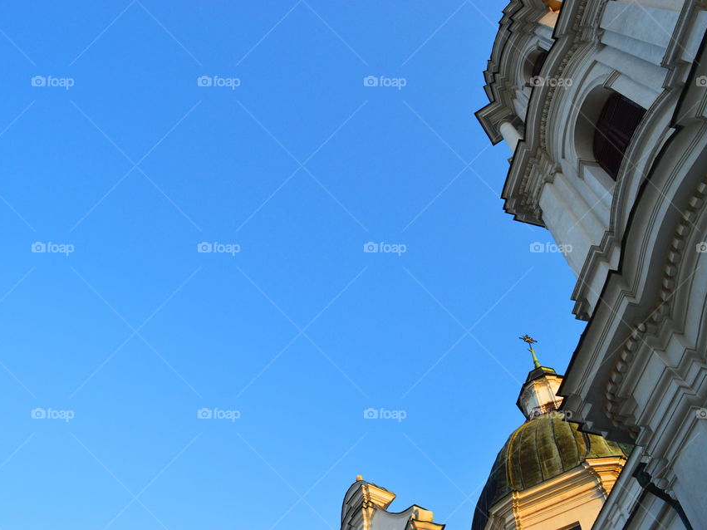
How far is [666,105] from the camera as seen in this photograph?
31.6ft

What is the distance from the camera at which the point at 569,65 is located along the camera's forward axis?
1414 cm

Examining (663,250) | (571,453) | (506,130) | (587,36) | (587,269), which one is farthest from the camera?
(571,453)

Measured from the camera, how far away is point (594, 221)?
40.5 feet

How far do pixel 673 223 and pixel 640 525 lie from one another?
5.36 meters

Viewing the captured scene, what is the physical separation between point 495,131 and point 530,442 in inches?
447

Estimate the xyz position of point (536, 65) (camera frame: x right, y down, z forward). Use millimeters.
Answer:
(4760, -5192, 17157)

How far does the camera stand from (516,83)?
17.6m

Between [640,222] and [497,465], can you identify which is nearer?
[640,222]

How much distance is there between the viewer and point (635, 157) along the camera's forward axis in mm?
10304

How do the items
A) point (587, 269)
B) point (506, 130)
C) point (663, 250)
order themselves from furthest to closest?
point (506, 130) > point (587, 269) > point (663, 250)

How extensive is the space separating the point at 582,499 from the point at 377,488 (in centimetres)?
662

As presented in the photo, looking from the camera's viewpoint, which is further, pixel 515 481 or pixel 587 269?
pixel 515 481

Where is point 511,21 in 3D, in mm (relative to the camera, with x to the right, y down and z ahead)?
(4220, -6502, 17623)

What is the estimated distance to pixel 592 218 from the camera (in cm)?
1247

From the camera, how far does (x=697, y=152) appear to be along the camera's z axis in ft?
26.1

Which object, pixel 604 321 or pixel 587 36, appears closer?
pixel 604 321

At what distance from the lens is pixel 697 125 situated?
798 centimetres

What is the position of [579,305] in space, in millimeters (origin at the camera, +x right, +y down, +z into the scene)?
(4024, 716, 11720)

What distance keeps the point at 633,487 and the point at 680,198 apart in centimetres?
608

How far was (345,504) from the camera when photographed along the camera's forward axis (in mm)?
23091

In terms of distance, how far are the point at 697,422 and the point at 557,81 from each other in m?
8.73

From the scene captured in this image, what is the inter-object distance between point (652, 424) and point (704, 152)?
3.67 m
